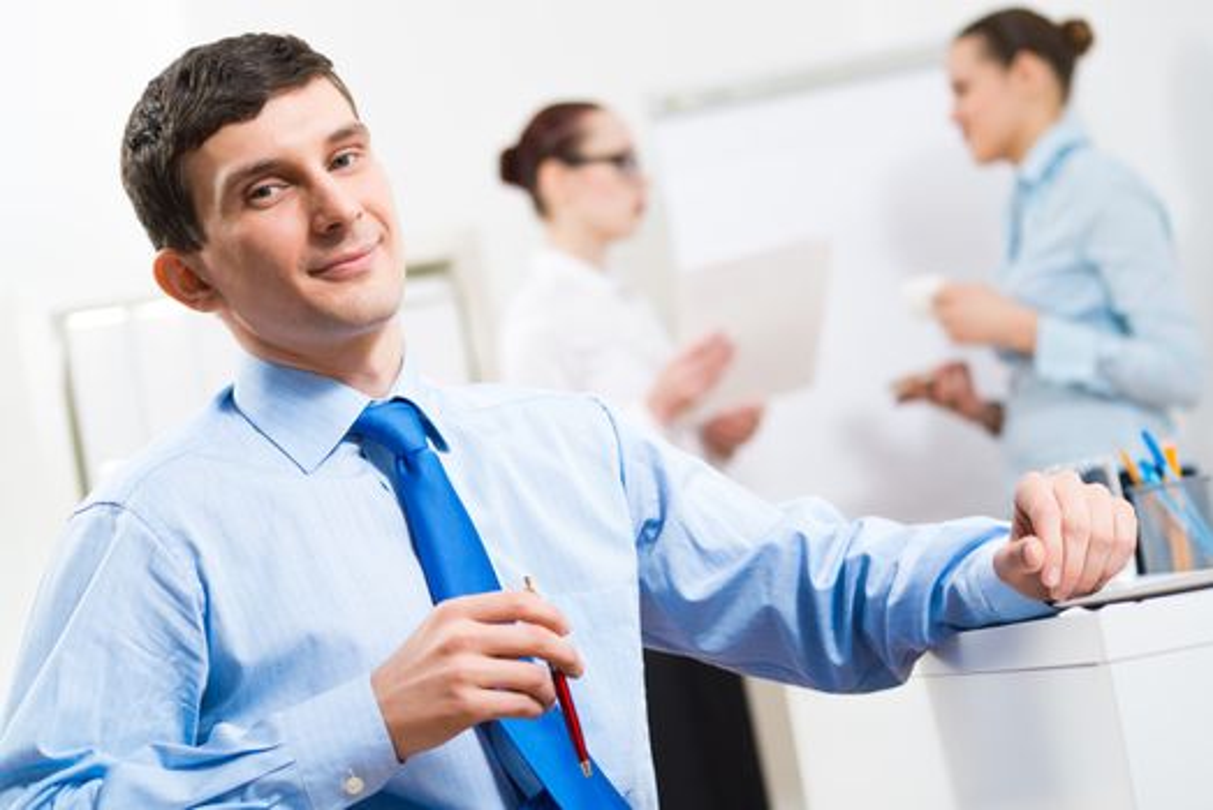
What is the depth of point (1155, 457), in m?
2.812
